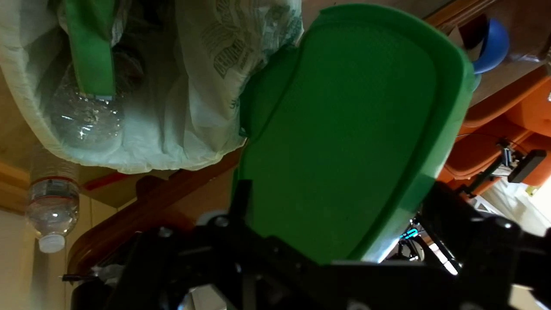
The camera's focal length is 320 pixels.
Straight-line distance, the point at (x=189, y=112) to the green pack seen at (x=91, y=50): 5 inches.
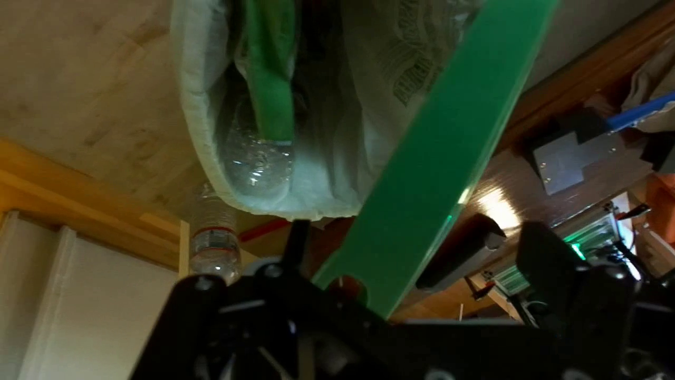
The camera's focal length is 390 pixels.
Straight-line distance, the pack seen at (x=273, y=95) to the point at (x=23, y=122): 16 inches.
